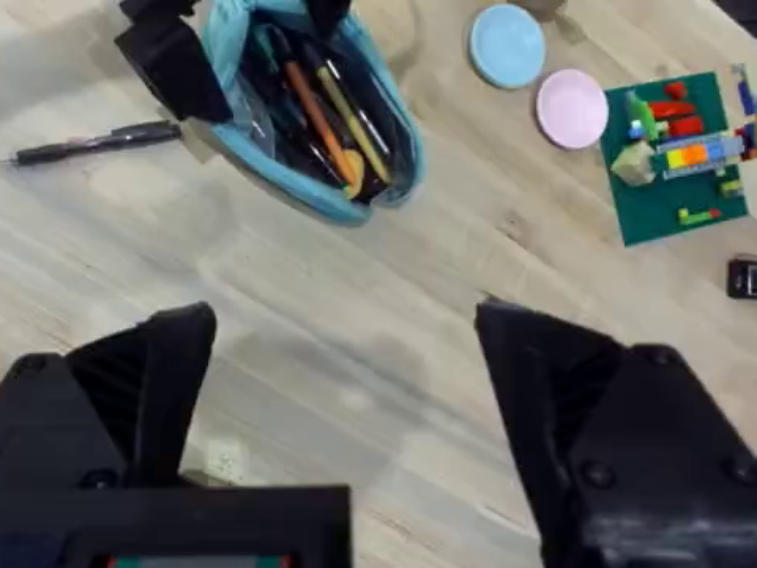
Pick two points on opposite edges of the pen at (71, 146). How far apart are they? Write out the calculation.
Actual size ≈ 13.3 cm
Opposite edges: (9, 158), (178, 128)
Size in pixels = √((178 − 9)² + (158 − 128)²) = 172 px
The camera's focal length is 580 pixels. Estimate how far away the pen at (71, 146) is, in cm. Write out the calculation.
Distance = focal length × actual size / size in pixels = 580 × 13.3 / 172 = 44.8 cm
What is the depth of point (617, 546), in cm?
10.0
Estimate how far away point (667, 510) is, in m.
0.102
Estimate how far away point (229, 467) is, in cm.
49.0
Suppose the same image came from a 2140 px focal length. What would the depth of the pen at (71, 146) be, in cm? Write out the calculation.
Distance = focal length × actual size / size in pixels = 2140 × 13.3 / 172 = 165.5 cm
